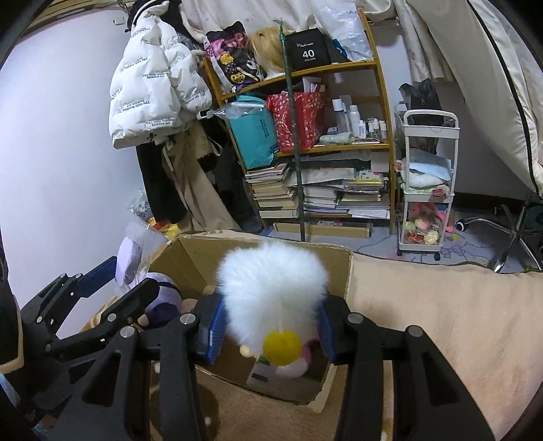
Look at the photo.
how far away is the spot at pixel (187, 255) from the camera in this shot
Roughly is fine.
Roughly 30 centimetres.
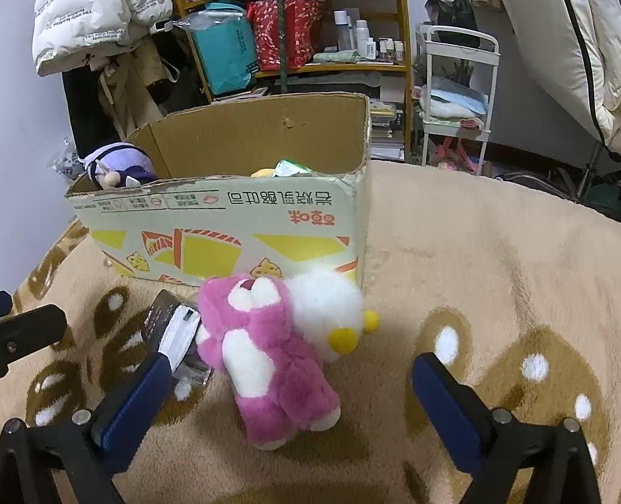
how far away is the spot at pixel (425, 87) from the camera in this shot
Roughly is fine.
Roughly 69 centimetres.
